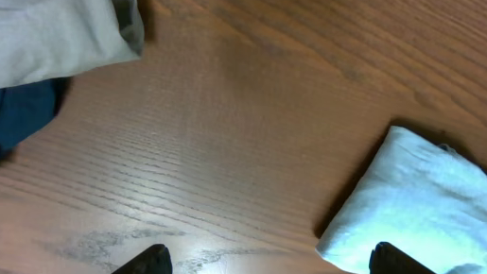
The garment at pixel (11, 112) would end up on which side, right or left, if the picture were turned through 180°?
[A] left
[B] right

[B]

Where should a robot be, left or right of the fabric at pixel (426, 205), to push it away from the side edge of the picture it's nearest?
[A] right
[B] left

[A]

